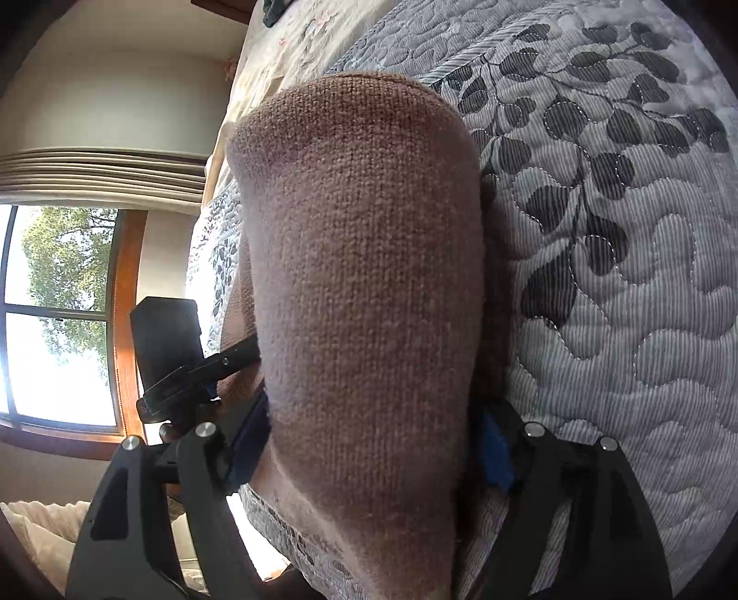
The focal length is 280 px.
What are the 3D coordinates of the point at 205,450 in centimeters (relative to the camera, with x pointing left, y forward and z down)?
(4.7, 6.3, 4.2)

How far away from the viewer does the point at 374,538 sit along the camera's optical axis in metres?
0.07

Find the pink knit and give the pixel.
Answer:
(365, 286)

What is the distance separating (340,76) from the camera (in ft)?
0.23

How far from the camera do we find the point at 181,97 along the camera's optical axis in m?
1.06

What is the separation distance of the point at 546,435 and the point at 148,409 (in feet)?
0.82

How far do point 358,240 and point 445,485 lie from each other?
0.09 meters

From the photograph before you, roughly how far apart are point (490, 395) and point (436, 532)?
2.28 inches

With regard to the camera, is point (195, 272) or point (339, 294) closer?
point (339, 294)

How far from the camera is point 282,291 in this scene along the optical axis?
3.06 inches

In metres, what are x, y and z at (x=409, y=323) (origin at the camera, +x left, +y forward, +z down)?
(-0.010, 0.074, 0.005)

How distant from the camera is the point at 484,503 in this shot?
8.6 cm

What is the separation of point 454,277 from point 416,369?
0.092 ft

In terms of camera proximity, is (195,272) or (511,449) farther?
(195,272)

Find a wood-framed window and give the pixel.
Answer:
[60,319]

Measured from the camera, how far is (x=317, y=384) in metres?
0.08

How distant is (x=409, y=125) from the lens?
0.232ft

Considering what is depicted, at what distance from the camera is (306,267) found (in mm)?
74
